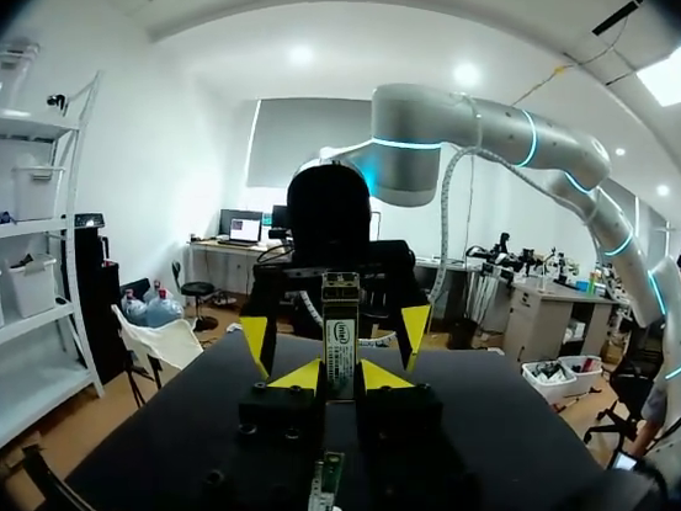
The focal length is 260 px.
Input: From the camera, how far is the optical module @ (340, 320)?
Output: 0.10 meters
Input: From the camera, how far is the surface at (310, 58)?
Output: 1.96 meters
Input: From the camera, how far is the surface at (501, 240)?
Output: 1.93 meters
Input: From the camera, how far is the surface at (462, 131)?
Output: 0.28 meters
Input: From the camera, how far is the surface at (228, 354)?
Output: 0.47 meters
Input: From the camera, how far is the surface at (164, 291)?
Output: 1.57 meters
